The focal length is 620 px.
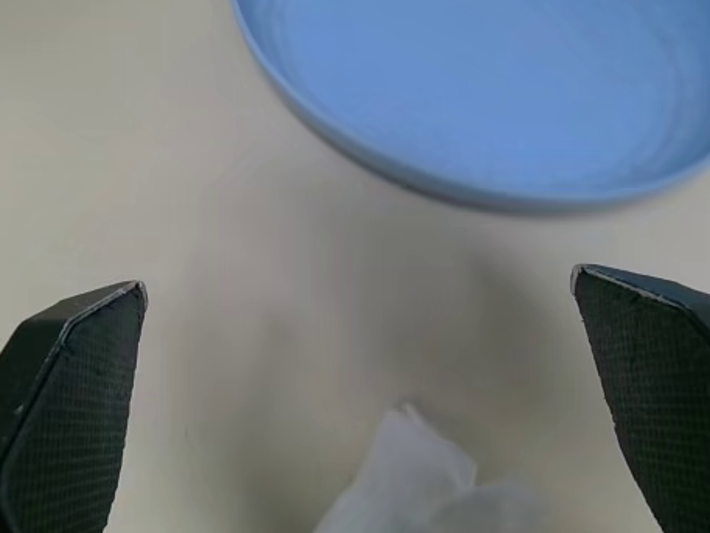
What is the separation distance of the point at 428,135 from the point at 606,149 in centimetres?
6.4

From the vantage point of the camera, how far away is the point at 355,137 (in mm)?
191

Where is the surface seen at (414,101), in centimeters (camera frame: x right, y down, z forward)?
(2.1, -5.8, 21.9)

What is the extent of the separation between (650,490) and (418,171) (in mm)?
125

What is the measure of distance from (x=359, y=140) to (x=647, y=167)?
10.3 centimetres

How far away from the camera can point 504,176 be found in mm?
206

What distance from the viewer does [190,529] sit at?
0.136 metres

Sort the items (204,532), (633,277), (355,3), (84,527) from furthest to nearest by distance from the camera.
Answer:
(355,3)
(204,532)
(633,277)
(84,527)

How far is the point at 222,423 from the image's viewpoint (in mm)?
151

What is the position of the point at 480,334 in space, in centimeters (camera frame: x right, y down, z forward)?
(3.5, 1.9, 17.7)

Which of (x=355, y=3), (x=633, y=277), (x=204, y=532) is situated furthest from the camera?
(x=355, y=3)

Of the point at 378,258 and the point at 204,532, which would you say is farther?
the point at 378,258

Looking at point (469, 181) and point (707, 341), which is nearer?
point (707, 341)

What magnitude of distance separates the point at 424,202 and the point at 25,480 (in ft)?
0.520

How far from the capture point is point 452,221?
0.199 meters

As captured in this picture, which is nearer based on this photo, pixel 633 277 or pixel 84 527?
pixel 84 527

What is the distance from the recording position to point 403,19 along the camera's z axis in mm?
243

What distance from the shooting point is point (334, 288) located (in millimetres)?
179

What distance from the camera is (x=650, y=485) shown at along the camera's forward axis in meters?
0.085

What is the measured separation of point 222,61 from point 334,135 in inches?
2.21

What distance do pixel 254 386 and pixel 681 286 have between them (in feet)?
0.342

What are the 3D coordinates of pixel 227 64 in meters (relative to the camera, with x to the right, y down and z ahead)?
(-0.046, -0.073, 0.216)

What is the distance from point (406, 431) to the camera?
0.141 metres
